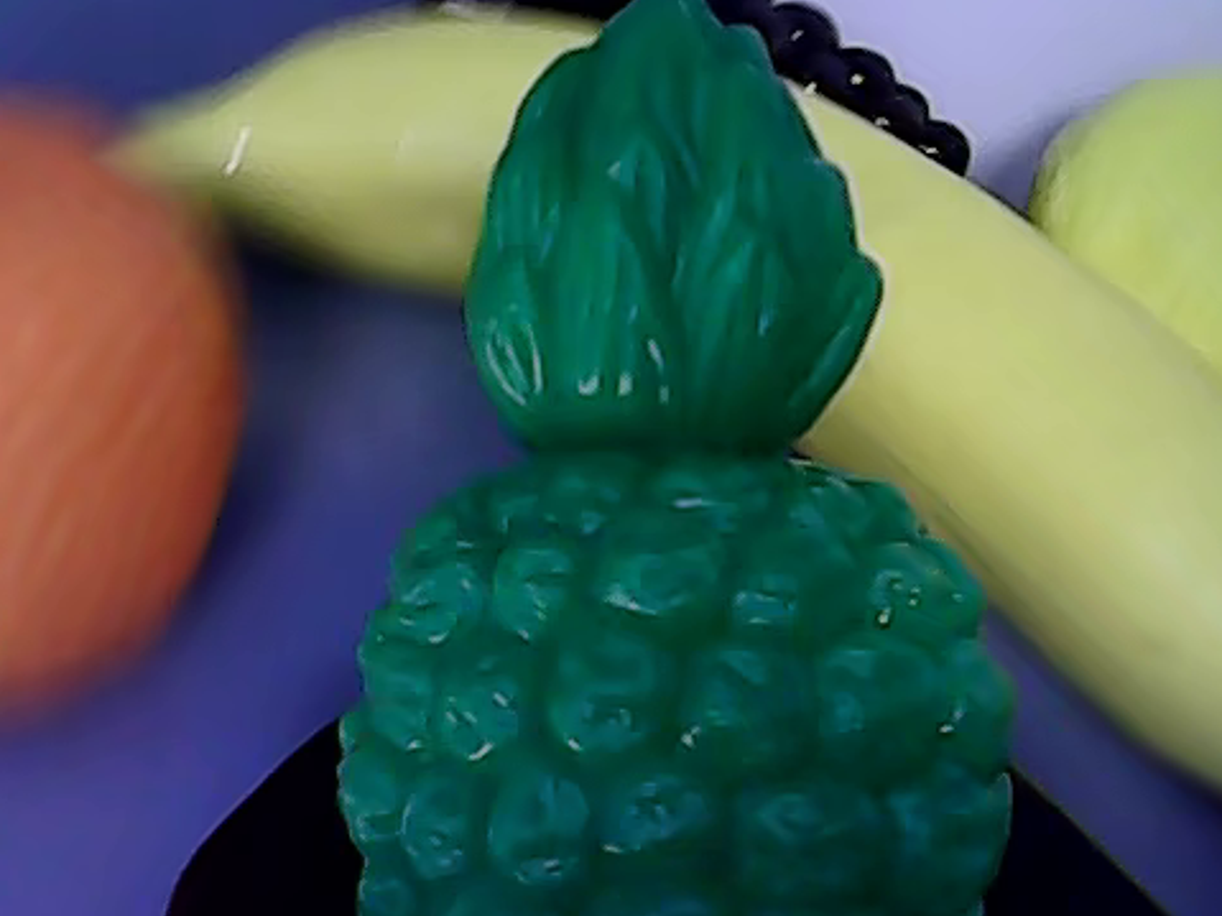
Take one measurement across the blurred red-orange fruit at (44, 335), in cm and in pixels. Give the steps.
True size ≈ 4.6 cm
Edge pixels: (44, 105), (44, 702)
Size in the image = 702 − 105 = 597 px
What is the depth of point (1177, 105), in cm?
20.6
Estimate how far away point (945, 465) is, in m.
0.17
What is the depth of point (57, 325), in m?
0.11
